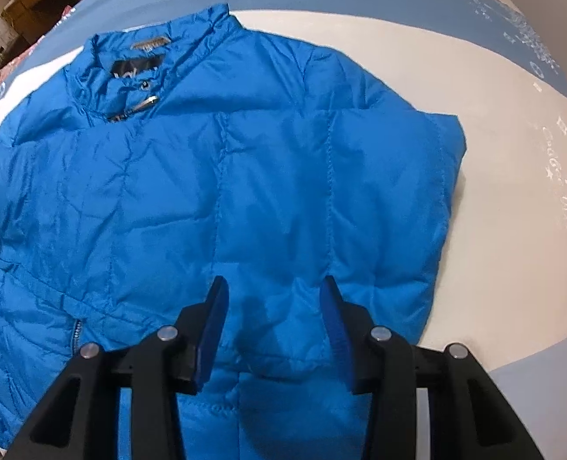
What's the distance to the spot at (74,119) from the camera position, in inches?
=> 7.3 inches
Please tell me whether the spot at (195,183) or the spot at (333,318) is farther from the camera.
=> the spot at (195,183)
distance camera the spot at (313,318)
Answer in inches.
=> 5.8 inches
